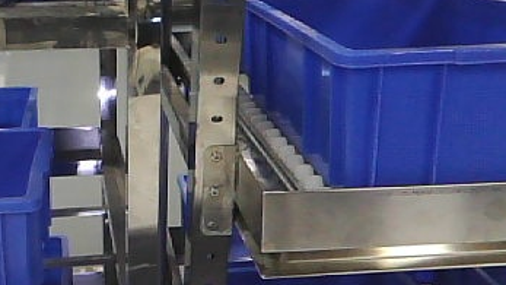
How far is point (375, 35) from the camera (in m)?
1.184
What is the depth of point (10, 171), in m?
1.169
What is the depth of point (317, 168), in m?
0.858
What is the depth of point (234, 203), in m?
0.896
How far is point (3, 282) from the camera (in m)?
0.874
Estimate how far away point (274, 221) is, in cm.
75.6
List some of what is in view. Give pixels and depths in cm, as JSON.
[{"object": "large blue bin right shelf", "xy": [409, 82], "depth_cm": 74.6}]
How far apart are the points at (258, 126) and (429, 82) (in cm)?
35.8
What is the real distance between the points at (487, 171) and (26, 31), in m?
0.522
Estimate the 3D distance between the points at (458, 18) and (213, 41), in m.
0.527
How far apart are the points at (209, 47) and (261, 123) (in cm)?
30.3
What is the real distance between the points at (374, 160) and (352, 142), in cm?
3.2
